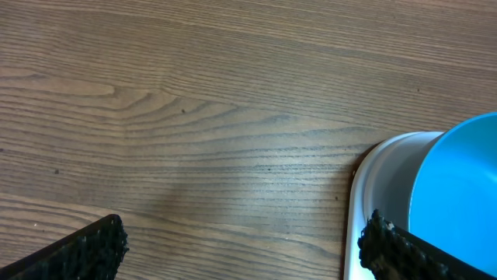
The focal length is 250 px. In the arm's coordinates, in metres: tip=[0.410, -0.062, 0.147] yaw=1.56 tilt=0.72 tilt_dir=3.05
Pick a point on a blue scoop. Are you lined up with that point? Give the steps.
Blue scoop: at (453, 211)
Going straight down, the gripper lands at: (236, 217)
Error right in the picture ≈ 0.182 m
Error up in the picture ≈ 0.007 m
Picture right, in the arm's axes = (cos(yaw), sin(yaw)) = (cos(1.56), sin(1.56)) = (0.011, 1.000)
Picture up, in the arm's axes = (-sin(yaw), cos(yaw)) = (-1.000, 0.011)
Move = error right × picture right + error up × picture up = 0.182 × (0.011, 1.000) + 0.007 × (-1.000, 0.011) = (-0.005, 0.182) m
Target = tip + move = (0.410, -0.062) + (-0.005, 0.182) = (0.405, 0.120) m
Distance to move = √((-0.005)² + 0.182²) = 0.182 m
Lined up (within 0.02 m)? 0.182 ≥ 0.02, so no
